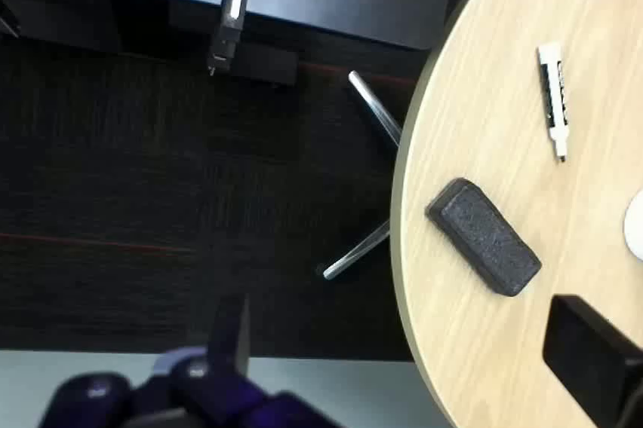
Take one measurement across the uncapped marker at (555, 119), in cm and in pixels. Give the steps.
Actual size ≈ 11.6 cm
Endpoints: (548, 44), (560, 161)
Size in the image = √((560 - 548)² + (161 - 44)²) = 118 px
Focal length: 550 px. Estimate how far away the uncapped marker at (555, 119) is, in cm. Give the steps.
Distance from the camera = focal length × actual size / size in the image = 550 × 11.6 / 118 = 54.1 cm
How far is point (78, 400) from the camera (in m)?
0.103
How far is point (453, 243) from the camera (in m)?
0.546
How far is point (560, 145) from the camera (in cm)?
56.2
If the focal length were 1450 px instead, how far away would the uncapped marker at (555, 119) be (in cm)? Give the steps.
Distance from the camera = focal length × actual size / size in the image = 1450 × 11.6 / 118 = 142.5 cm
